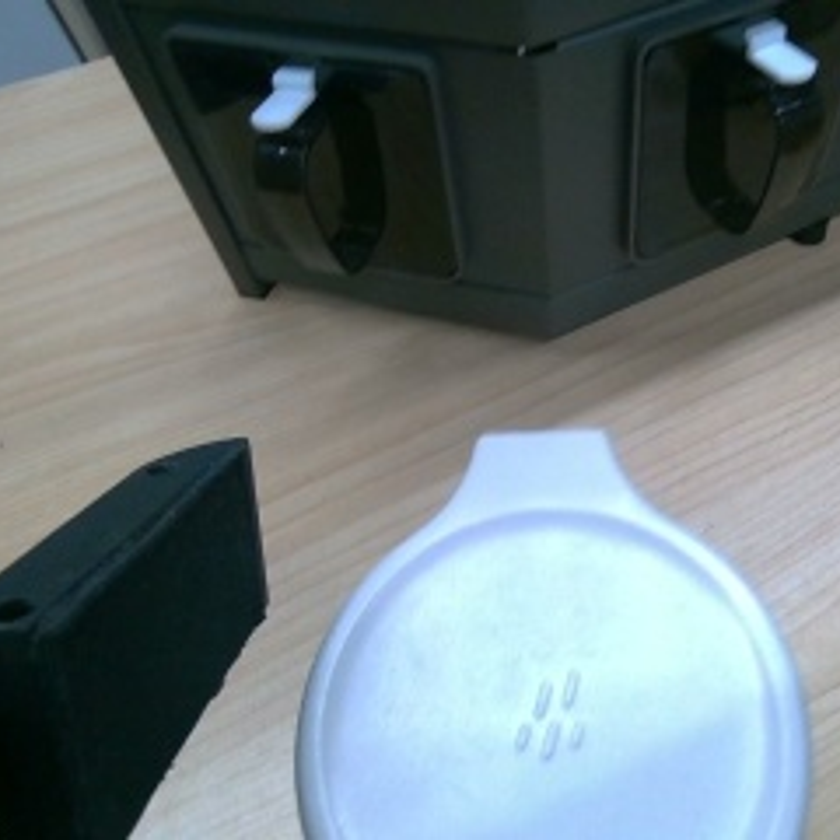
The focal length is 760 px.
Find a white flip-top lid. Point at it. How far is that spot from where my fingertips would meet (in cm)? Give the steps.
Where the fingertips would meet: pixel (597, 471), depth ≈ 11.4 cm
White flip-top lid: pixel (554, 694), depth ≈ 8.4 cm
Forward = object depth − fingertip depth = 8.4 − 11.4 = -3.0 cm
Right of the fingertips ≈ -0.7 cm
Down from the fingertips ≈ 2.3 cm
Distance = √(forward² + right² + down²) = √((-3.0)² + (-0.7)² + 2.3²) = 3.8 cm
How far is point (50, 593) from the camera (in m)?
0.06
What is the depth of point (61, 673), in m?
0.06
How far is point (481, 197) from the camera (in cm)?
22.3
